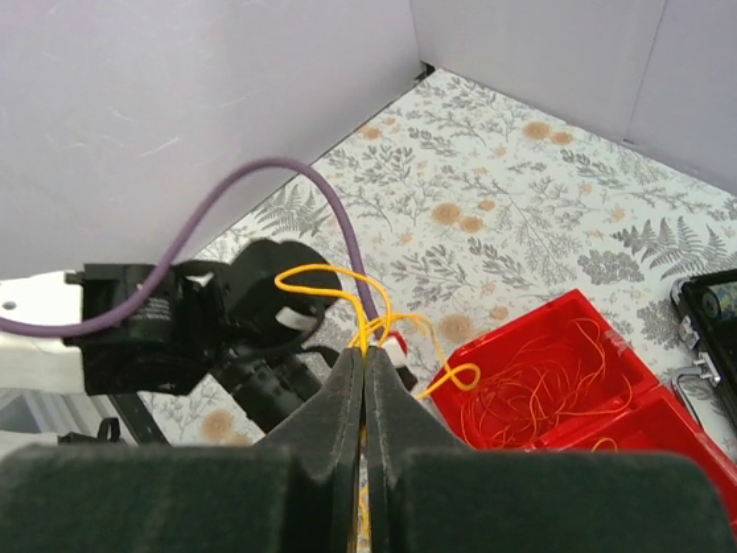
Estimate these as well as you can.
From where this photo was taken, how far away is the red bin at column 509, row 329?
50.9 centimetres
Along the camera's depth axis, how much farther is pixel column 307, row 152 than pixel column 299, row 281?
56.0 centimetres
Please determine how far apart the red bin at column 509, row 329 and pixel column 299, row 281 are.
25.8 centimetres
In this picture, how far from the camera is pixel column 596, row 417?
44.1 centimetres
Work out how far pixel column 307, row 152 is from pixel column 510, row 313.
47.0 centimetres
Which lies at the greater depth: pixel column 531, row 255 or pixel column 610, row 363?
pixel column 531, row 255
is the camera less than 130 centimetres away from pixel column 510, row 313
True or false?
true
